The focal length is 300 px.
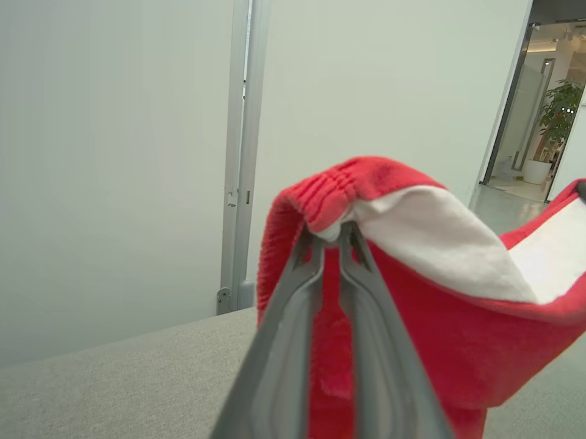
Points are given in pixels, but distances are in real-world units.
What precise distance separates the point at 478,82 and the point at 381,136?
0.52m

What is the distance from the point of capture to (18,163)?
523mm

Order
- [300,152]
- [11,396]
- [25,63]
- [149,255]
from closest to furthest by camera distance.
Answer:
[11,396]
[25,63]
[149,255]
[300,152]

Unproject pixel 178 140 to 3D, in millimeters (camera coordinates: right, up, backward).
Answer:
(-236, 165, -629)

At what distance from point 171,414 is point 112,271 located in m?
0.42

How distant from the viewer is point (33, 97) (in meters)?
0.50

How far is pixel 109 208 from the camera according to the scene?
0.62m

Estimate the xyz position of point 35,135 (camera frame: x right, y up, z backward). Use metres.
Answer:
(-0.437, 0.143, -0.518)

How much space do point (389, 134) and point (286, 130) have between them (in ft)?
1.19

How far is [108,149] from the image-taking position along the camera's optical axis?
1.892ft

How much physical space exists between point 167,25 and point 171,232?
416 millimetres

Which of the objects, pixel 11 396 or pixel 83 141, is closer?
pixel 11 396

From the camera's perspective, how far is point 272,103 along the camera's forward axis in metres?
0.70

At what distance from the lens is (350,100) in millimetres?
794

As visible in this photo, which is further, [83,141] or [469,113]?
[469,113]

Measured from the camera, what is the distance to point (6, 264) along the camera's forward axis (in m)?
0.57

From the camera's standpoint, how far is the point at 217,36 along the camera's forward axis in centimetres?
58.7
